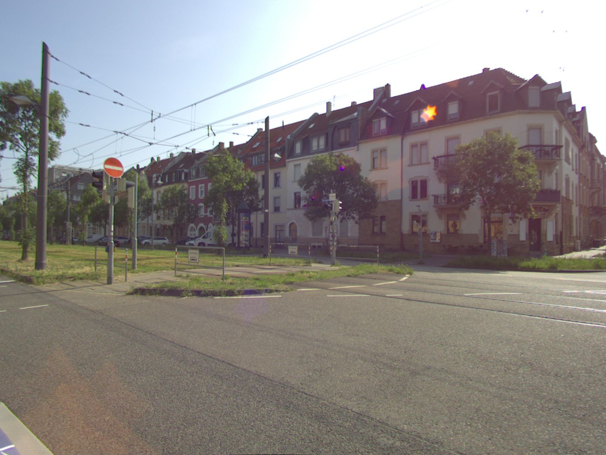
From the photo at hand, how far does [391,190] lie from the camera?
39.7 m

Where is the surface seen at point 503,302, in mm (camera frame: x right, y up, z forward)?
(4042, -1480, 7979)

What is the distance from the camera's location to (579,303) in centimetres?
787

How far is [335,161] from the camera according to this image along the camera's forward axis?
3479 centimetres

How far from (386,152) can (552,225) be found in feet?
51.8

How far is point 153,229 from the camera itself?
73.2 meters

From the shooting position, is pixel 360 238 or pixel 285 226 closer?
pixel 360 238

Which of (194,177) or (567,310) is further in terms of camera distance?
(194,177)

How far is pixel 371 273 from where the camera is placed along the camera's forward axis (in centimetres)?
1396

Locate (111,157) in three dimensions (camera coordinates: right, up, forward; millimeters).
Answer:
(-5504, 1955, 10518)

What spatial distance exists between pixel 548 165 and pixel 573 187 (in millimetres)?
11950

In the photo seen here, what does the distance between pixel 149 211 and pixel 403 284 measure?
59.2 metres

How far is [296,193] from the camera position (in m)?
49.3

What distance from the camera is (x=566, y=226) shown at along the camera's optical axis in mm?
36341

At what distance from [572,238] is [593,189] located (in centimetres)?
1896

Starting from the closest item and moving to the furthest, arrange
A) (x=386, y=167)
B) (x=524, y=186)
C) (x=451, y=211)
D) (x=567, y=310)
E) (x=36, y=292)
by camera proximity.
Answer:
(x=567, y=310) → (x=36, y=292) → (x=524, y=186) → (x=451, y=211) → (x=386, y=167)

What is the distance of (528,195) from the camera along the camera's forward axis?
26320mm

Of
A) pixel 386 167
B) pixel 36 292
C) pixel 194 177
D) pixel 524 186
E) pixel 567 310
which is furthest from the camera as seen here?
pixel 194 177

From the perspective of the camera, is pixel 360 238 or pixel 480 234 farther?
pixel 360 238

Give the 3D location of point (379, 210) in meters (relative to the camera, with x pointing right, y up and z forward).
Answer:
(7.98, 1.75, 40.60)

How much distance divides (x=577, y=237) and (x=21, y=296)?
1936 inches

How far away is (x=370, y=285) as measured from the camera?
408 inches

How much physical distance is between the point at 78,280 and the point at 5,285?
1881mm
